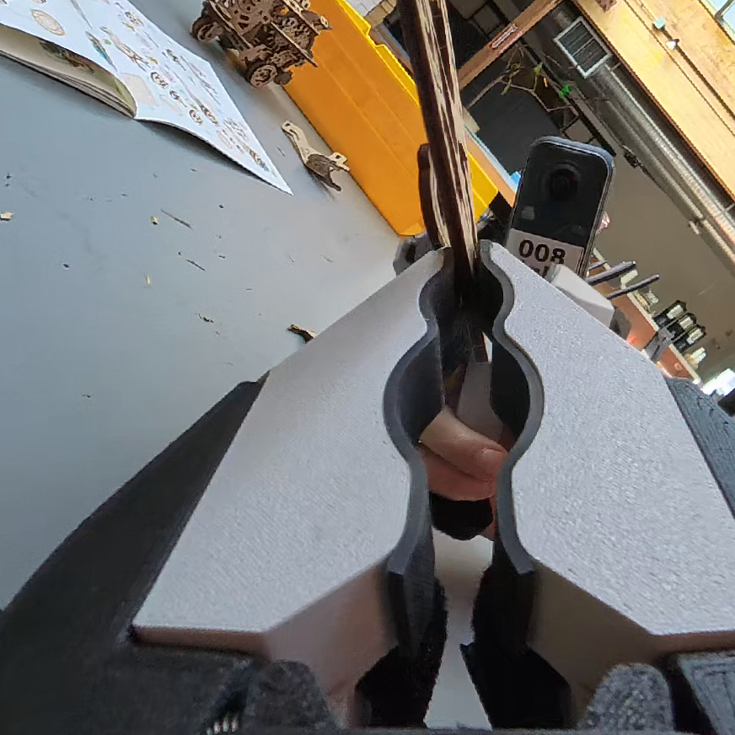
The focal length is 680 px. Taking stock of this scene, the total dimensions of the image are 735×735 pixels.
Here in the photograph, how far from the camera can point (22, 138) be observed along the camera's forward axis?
0.933 ft

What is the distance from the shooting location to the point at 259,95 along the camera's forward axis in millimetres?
621

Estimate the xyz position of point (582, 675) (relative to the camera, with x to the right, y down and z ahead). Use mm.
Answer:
(24, 33, 73)

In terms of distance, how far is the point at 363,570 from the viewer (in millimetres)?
73

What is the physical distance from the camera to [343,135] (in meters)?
0.704

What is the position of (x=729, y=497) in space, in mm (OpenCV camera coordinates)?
(42, 15, 73)

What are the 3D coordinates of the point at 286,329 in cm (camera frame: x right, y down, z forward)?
(-3.7, -2.1, 35.9)

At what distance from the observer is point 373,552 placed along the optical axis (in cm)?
7.4

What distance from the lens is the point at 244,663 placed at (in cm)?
6.8

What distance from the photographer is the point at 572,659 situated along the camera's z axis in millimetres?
71

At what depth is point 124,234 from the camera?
0.975 ft

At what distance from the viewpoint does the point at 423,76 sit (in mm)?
100
